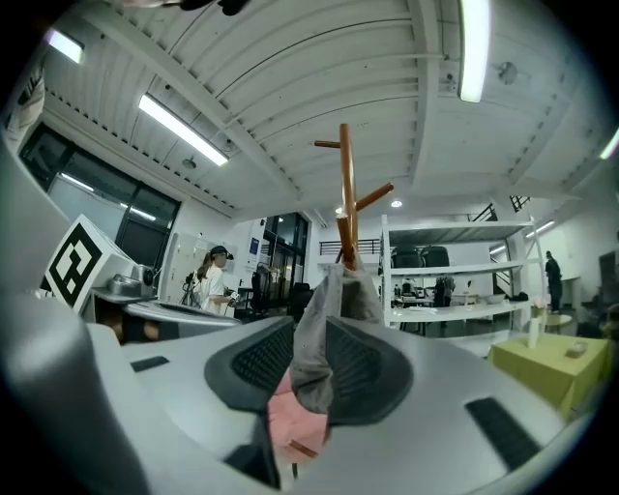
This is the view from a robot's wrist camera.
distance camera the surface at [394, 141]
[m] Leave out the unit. 1.30
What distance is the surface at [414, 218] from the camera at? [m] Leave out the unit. 5.17
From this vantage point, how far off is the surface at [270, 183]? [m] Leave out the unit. 2.21
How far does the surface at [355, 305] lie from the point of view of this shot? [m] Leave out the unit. 0.19
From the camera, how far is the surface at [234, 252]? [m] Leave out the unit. 2.92
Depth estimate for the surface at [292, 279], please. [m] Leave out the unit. 5.00
